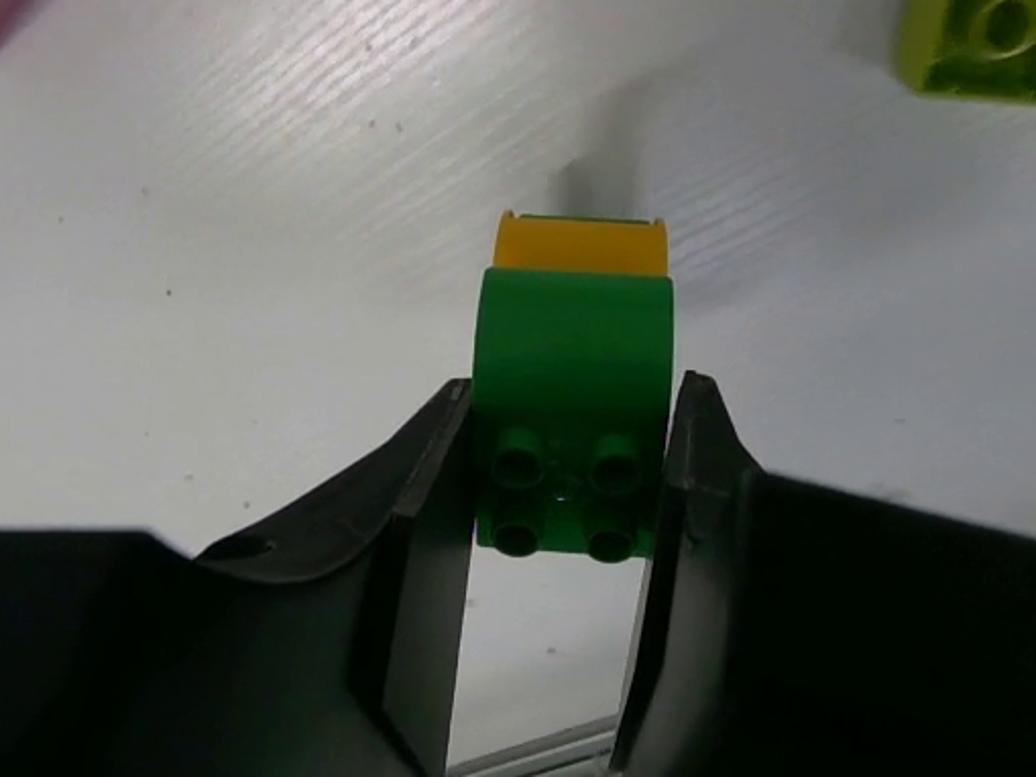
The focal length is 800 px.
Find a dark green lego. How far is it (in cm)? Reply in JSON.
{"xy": [570, 346], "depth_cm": 13.0}
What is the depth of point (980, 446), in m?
0.243
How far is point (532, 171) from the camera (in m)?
0.210
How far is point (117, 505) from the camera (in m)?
0.285
